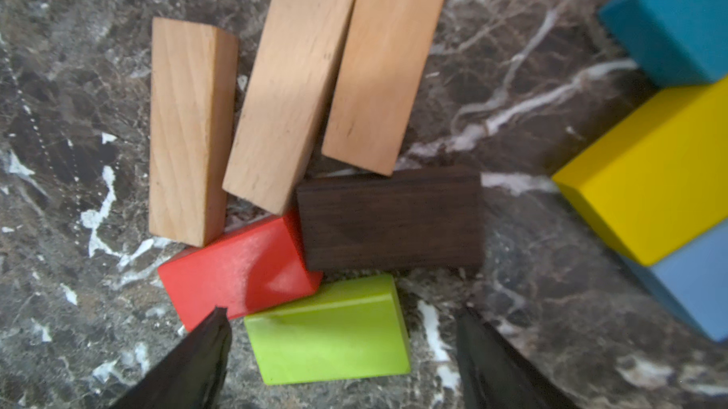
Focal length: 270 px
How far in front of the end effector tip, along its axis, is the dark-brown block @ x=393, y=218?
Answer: 1.0cm.
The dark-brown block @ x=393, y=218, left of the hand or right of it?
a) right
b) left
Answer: a
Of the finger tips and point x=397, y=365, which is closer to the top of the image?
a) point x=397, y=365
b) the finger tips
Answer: b
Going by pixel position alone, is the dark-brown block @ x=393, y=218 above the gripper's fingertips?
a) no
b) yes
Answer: b
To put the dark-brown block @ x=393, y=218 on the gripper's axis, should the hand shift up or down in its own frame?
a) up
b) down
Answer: a
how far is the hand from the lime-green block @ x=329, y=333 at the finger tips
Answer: 0.9cm.
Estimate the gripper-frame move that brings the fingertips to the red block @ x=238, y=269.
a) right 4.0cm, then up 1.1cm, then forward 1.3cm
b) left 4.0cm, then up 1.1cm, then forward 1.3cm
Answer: b
